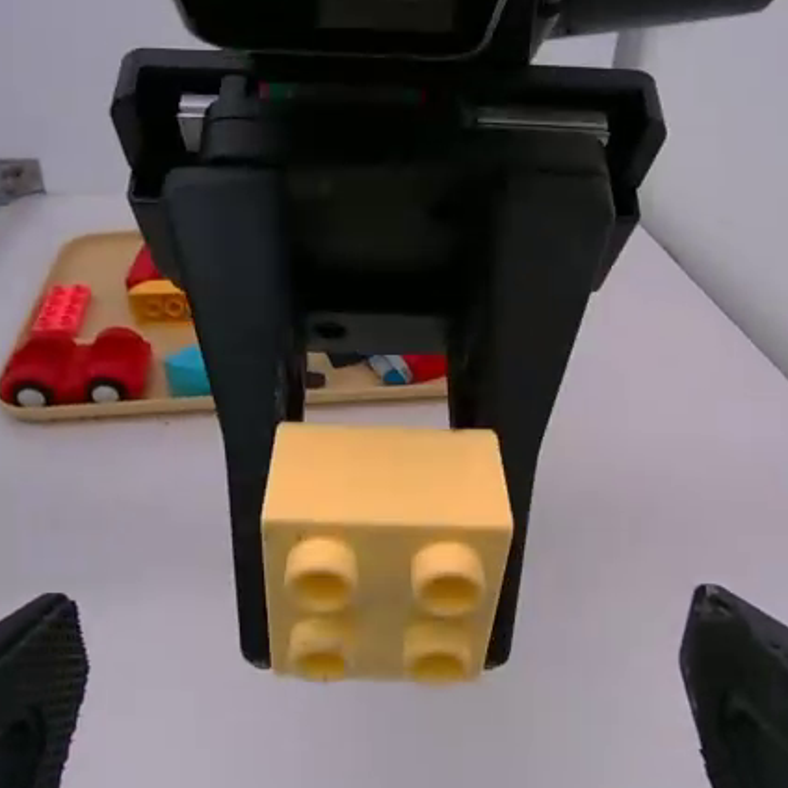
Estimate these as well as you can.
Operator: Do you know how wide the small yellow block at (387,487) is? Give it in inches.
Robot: Around 1.2 inches across.
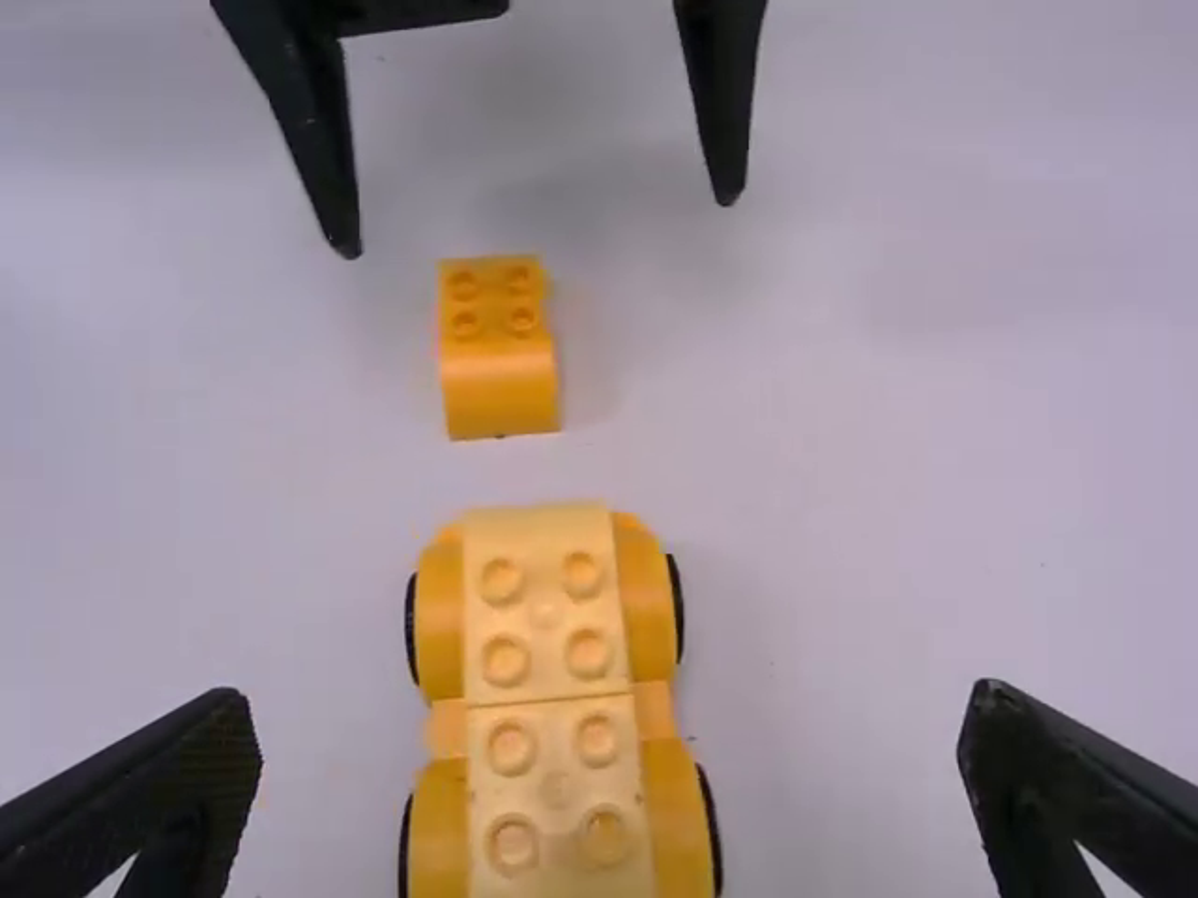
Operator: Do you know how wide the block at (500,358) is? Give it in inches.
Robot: Around 1.3 inches across.
